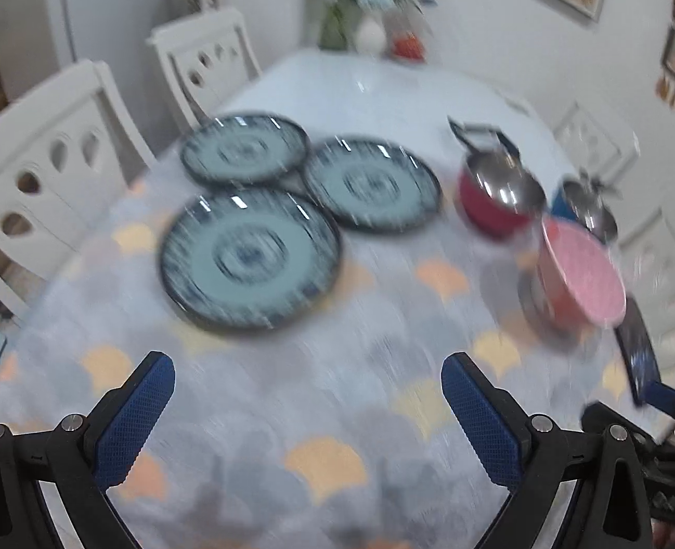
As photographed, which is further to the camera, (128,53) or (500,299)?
(128,53)

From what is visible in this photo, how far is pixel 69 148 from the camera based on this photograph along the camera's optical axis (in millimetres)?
322

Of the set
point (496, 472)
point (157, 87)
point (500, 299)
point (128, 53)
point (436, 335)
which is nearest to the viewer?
point (496, 472)

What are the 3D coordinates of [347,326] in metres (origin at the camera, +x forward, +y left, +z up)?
(0.271, -0.009, -0.045)

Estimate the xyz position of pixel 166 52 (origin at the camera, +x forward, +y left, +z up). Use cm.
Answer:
(43.2, 31.5, 42.2)

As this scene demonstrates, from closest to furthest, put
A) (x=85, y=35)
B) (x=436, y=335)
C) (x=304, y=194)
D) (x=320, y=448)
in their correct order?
(x=320, y=448) < (x=436, y=335) < (x=304, y=194) < (x=85, y=35)

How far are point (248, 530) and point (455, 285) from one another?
28.7 centimetres

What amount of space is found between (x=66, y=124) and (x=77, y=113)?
0.03 m

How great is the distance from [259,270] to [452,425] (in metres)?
0.22

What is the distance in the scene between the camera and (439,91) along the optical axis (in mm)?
693

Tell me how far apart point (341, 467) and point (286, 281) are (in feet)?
0.55

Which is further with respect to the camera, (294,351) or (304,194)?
(304,194)

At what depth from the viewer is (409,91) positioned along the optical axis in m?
0.65

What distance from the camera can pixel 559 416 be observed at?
9.24 inches

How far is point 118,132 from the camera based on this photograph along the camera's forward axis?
0.40 m

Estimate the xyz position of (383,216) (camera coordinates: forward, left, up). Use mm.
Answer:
(355, -52, 65)

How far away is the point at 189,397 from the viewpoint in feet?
0.70

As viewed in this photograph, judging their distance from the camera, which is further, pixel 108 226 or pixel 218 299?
pixel 108 226

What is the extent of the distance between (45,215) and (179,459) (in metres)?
0.39

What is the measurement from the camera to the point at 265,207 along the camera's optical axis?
1.104 ft

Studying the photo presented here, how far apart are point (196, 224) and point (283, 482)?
0.26 metres

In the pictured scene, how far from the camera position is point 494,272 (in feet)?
1.09

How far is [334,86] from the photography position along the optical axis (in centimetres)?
61.0
